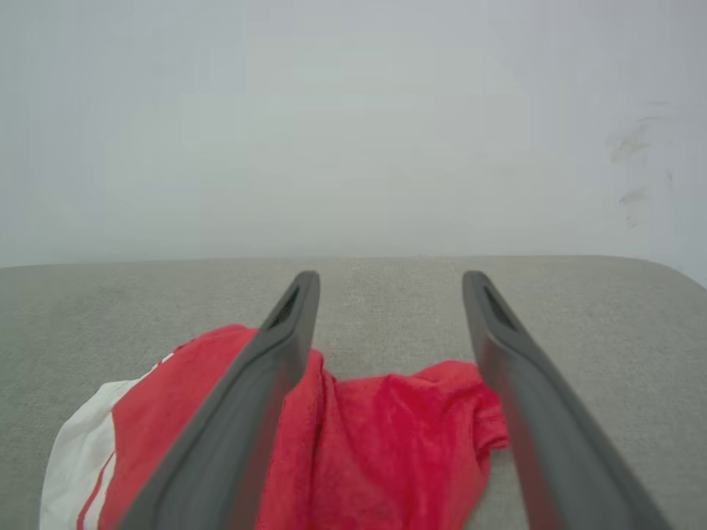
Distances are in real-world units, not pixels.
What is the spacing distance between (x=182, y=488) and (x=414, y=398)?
0.19 m

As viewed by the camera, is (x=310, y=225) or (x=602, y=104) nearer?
(x=602, y=104)

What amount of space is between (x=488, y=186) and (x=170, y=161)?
1.814ft

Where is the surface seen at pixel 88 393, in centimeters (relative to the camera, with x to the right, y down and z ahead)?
(-21.5, 10.4, 30.3)

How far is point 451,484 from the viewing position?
0.19 metres

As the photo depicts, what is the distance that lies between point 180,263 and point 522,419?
20.96 inches

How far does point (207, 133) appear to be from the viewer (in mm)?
618

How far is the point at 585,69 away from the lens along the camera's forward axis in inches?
18.73

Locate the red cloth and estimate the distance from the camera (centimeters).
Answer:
(388, 442), 22.0 centimeters

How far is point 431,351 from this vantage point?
0.30 metres

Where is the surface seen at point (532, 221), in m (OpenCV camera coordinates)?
(0.310, -0.077, 0.594)

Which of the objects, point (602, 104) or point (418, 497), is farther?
point (602, 104)

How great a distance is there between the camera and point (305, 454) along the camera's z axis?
0.19 m

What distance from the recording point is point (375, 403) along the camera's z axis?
23.3cm

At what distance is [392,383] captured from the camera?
0.24 metres

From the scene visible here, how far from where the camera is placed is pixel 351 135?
0.58 meters
